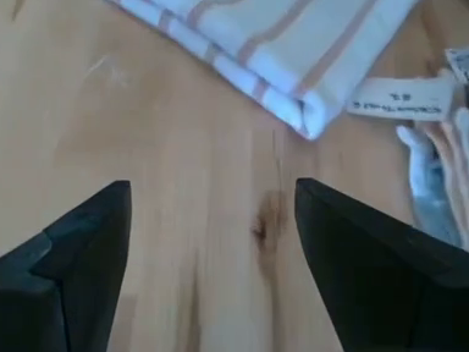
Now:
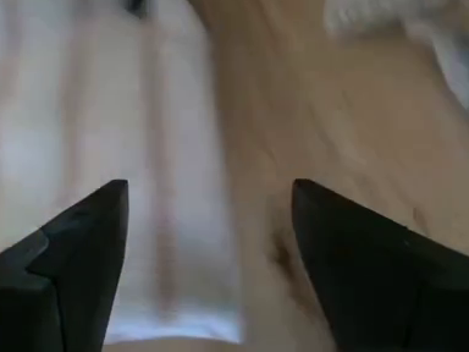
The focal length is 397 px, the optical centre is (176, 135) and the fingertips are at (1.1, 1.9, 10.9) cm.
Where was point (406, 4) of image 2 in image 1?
[406, 113]
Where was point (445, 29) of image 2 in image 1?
[423, 143]
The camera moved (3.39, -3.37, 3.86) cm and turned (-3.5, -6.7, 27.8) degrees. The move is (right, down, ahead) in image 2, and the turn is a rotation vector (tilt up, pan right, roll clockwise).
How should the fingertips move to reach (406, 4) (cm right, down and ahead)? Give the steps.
Same point in image 1: (406, 113)
Lens distortion: small
Without the rotation = (406, 113) rotated by (3.5, 6.7, -27.8) degrees = (427, -39)
Parallax in y = -39 - 4 = -43 px
Pixels from centre = -39 - 135 = -174 px
Depth = (focal length * move down - pixels from centre * move ahead) / parallax = (397 * (-3.37) - (-174) * 3.86) / (-43) = (-1337.89 - (-671.64)) / (-43) = -666.25 / (-43) = 15.5 cm
Right of the camera = (x - centre x) * depth / focal length = (406 - 176) * 15.5 / 397 = 9.0 cm
Down from the camera = (y - centre y) * depth / focal length = (4 - 135) * 15.5 / 397 = -5.1 cm
From the fingertips = (right, down, depth) - fingertips = (9.0, -5.1, 15.5) - (1.1, 1.9, 10.9) = (7.9, -7.0, 4.6) cm
Is that point where the fingertips would close? no
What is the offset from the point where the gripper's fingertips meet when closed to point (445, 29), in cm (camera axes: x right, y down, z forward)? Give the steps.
Same point in image 1: (423, 143)
Lens distortion: small
Without the rotation = (423, 143) rotated by (3.5, 6.7, -27.8) degrees = (460, -20)
Parallax in y = -20 - 29 = -49 px
Pixels from centre = -20 - 135 = -155 px
Depth = (focal length * move down - pixels from centre * move ahead) / parallax = (397 * (-3.37) - (-155) * 3.86) / (-49) = (-1337.89 - (-598.3)) / (-49) = -739.59 / (-49) = 15.1 cm
Right of the camera ~ 10.4 cm
Down from the camera ~ -4.1 cm
From the fingertips = (right, down, depth) - fingertips = (10.4, -4.1, 15.1) - (1.1, 1.9, 10.9) = (9.3, -6.0, 4.2) cm
Is that point where the fingertips would close? no
